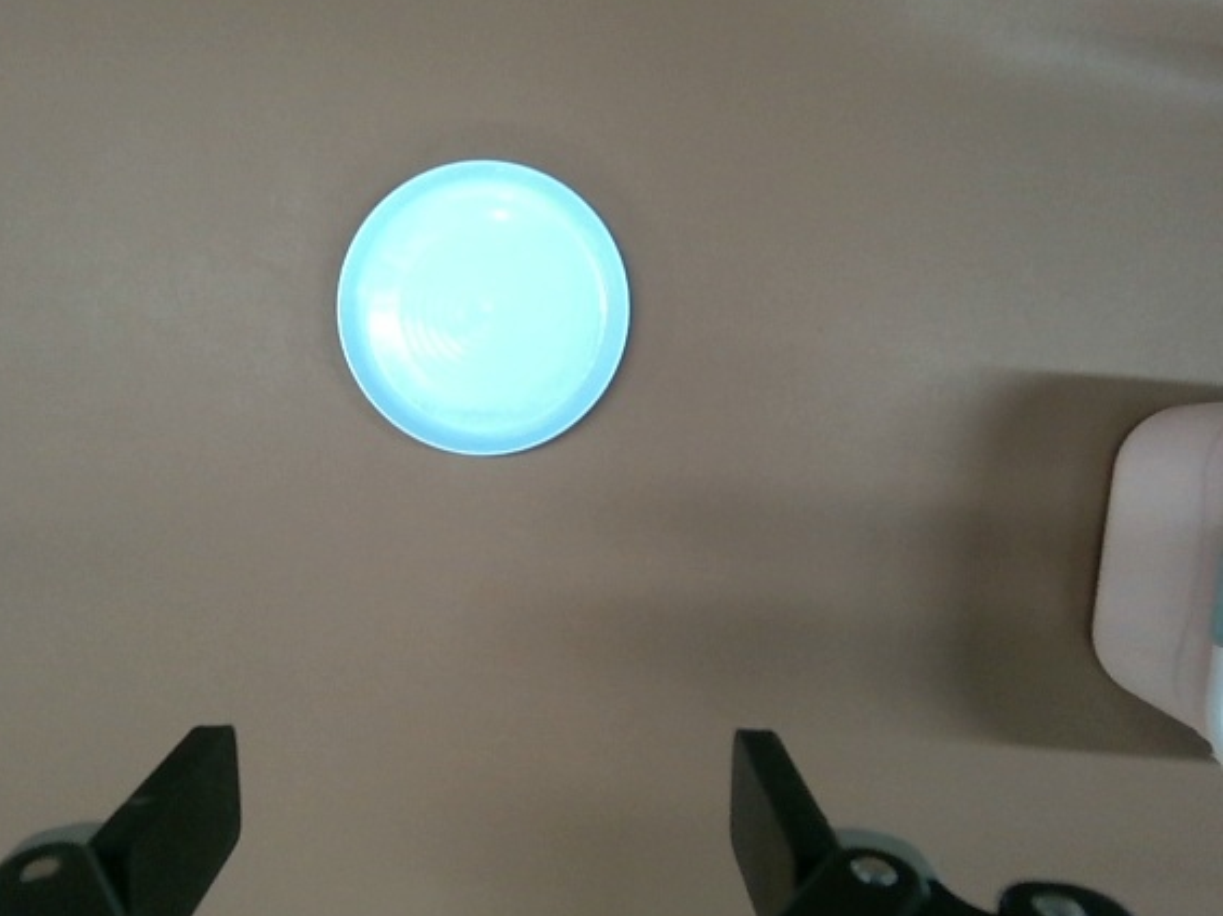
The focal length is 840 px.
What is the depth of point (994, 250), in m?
0.55
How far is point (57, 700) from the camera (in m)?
0.56
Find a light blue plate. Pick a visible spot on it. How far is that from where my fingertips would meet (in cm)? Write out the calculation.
Where the fingertips would meet: pixel (484, 777), depth ≈ 16.4 cm
Light blue plate: pixel (483, 304), depth ≈ 54.0 cm
Ahead = object depth − fingertip depth = 54.0 − 16.4 = 37.6 cm
Right of the fingertips ≈ -2.4 cm
Down from the fingertips ≈ -16.2 cm
Distance = √(ahead² + right² + down²) = √(37.6² + (-2.4)² + (-16.2)²) = 41.0 cm
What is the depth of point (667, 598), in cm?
56.4
